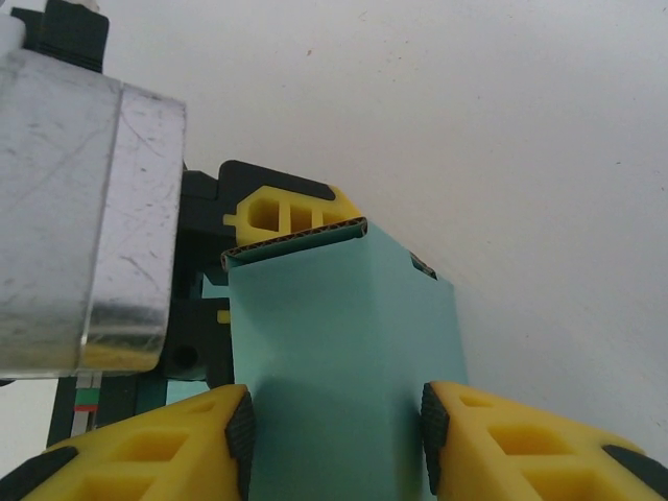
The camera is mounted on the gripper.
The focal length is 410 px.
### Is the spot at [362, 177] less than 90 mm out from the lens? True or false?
false

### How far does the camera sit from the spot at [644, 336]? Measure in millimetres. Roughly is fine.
143

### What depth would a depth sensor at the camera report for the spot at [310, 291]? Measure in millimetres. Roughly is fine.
91

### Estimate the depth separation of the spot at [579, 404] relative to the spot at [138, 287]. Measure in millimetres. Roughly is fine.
76

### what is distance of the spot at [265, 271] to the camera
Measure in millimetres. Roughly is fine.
95

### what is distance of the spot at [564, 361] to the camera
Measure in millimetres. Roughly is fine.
151

